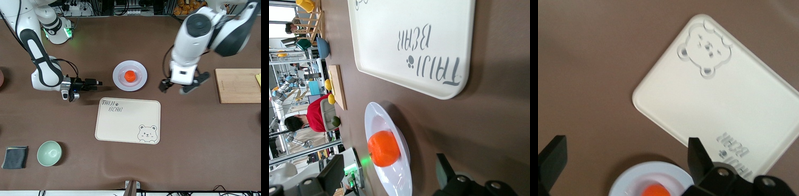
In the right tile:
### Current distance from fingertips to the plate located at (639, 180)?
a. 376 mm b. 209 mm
a

